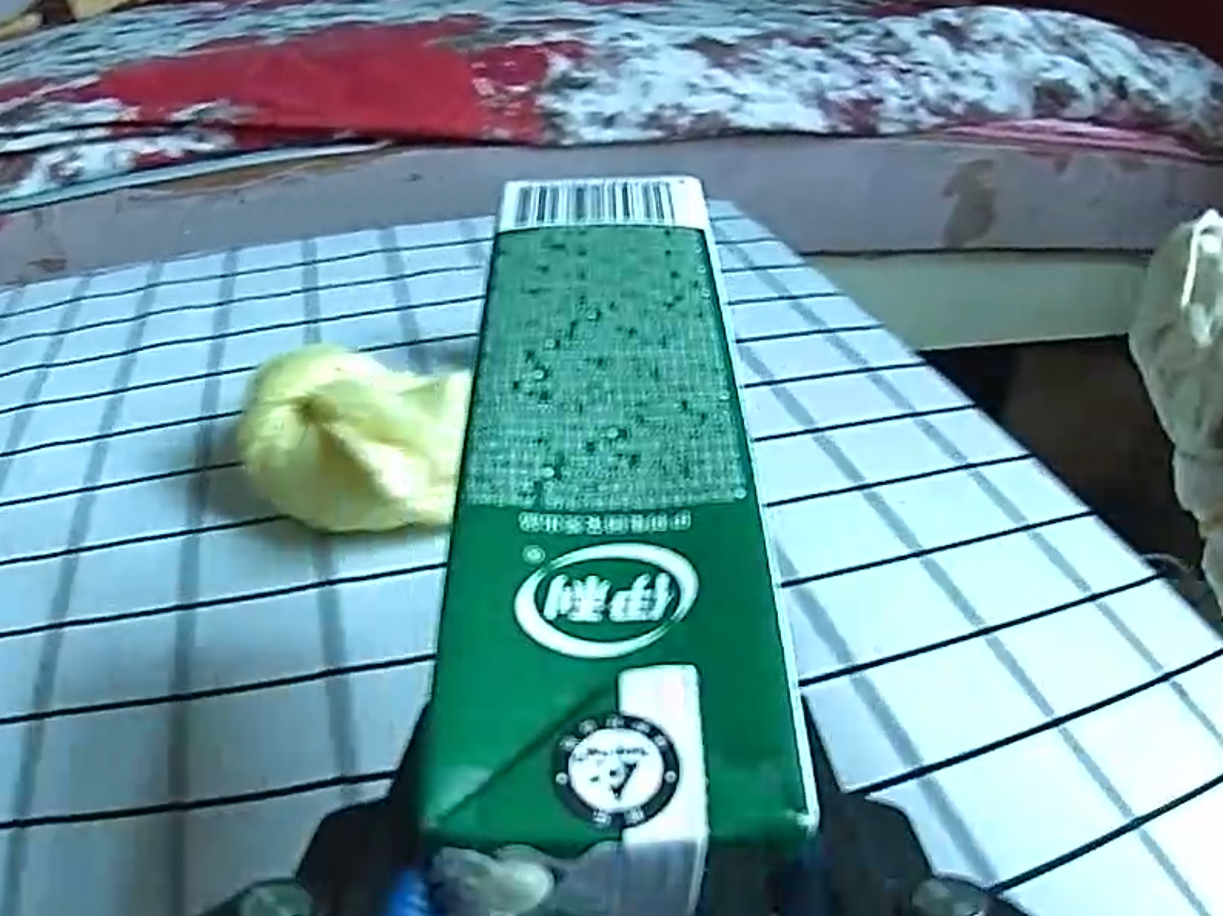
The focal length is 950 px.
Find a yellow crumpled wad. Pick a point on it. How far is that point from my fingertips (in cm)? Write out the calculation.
Where the fingertips would meet: at (606, 736), depth: about 13.1 cm
Yellow crumpled wad: at (344, 441), depth: about 26.9 cm
Ahead = object depth - fingertip depth = 26.9 - 13.1 = 13.8 cm
Right of the fingertips: about -7.7 cm
Down from the fingertips: about -4.9 cm
Total distance = sqrt(ahead^2 + right^2 + down^2) = sqrt(13.8^2 + (-7.7)^2 + (-4.9)^2) = 16.5 cm
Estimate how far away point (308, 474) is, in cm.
27.7
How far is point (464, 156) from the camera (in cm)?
57.4
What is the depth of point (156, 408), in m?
0.361
